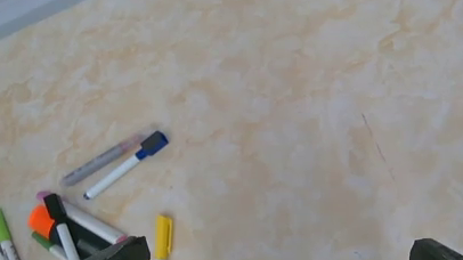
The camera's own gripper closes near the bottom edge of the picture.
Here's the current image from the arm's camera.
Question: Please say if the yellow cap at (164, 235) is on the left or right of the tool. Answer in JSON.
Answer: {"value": "left"}

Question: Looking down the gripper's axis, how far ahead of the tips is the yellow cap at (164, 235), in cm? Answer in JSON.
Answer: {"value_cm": 15.3}

